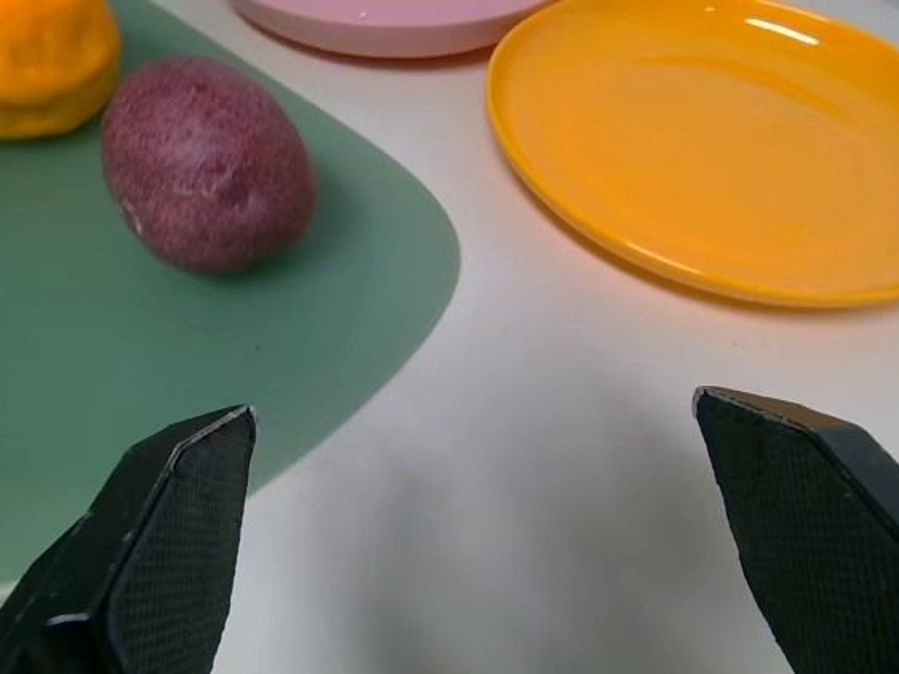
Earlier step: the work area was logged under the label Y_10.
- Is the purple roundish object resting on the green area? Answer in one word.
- Yes
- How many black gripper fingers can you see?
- There are two black gripper fingers in view.
- Of the purple ball at (207, 160) and the yellow plate at (709, 151), which has the smaller depth?
- The purple ball
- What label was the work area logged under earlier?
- The work area was logged under the label Y_10.
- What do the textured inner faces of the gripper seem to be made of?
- Black textured rubber
- Determine whether the purple ball at (207, 160) is narrower than 0.1 metres.
- Yes
